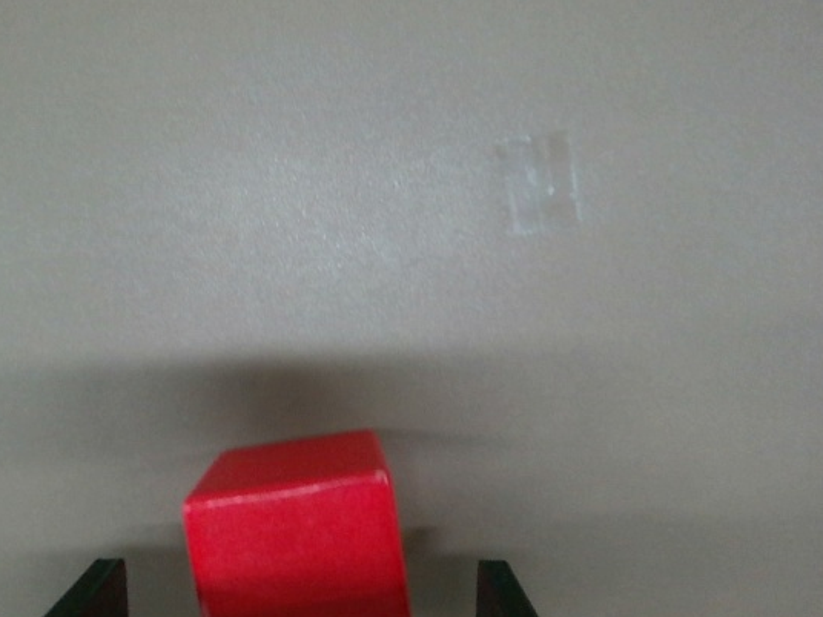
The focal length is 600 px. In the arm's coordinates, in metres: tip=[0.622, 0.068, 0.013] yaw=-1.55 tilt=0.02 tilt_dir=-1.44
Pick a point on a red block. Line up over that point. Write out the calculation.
Red block: at (294, 534)
Spot straight below the gripper: (303, 573)
Error right in the image ≈ -0.001 m
Error up in the image ≈ 0.020 m
Image right, in the arm's axes = (cos(yaw), sin(yaw)) = (cos(-1.55), sin(-1.55)) = (0.021, -1.000)
Image up, in the arm's axes = (-sin(yaw), cos(yaw)) = (1.000, 0.021)
Move = error right * image right + error up * image up = -0.001 * (0.021, -1.000) + 0.020 * (1.000, 0.021) = (0.020, 0.001) m
Target = tip + move = (0.622, 0.068) + (0.020, 0.001) = (0.642, 0.069) m
Distance to move = sqrt(0.020^2 + 0.001^2) = 0.02002 m
Lined up before the move (within 0.02 m)? 0.02002 >= 0.02, so no
